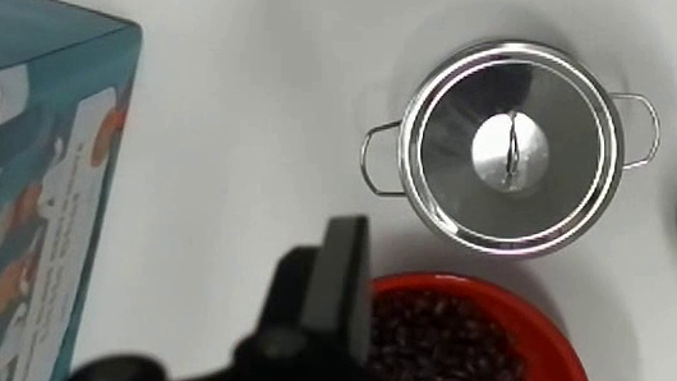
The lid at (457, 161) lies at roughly 17 inches from the camera.
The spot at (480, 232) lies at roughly 17 inches from the camera.
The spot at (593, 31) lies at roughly 18 inches from the camera.
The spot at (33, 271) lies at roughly 16 inches from the camera.
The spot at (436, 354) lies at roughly 19 inches from the camera.
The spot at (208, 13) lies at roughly 19 inches from the camera.
